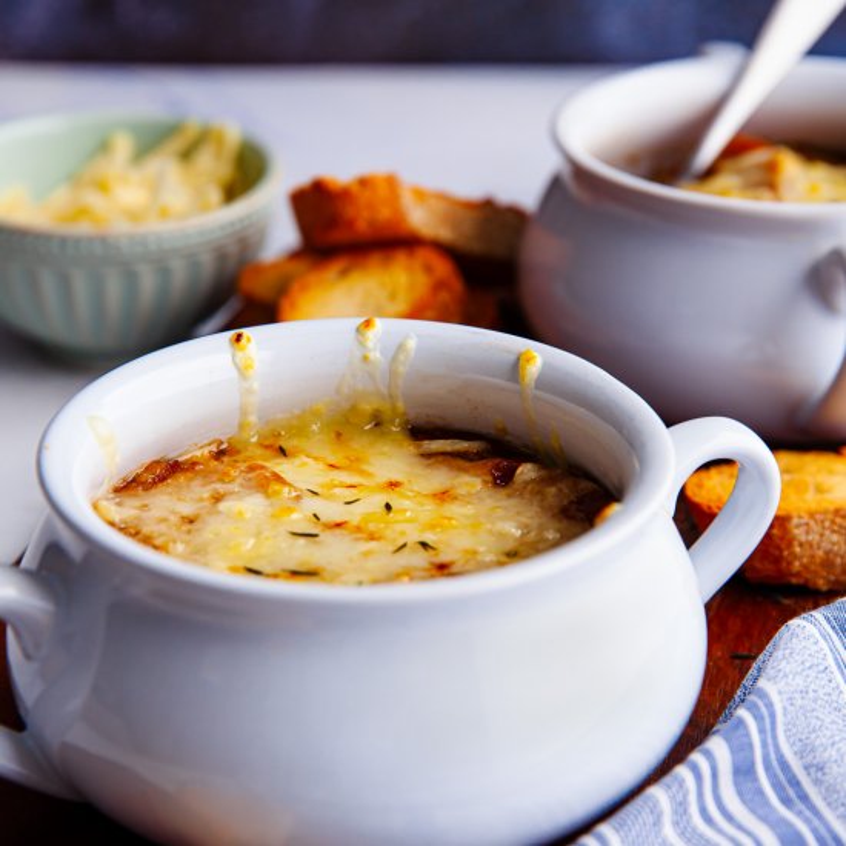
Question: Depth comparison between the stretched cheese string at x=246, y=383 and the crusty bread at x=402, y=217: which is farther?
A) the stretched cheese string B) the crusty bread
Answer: B

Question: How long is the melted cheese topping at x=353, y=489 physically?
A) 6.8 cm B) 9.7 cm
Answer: B

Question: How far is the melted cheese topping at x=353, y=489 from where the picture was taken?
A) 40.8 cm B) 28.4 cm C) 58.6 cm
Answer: A

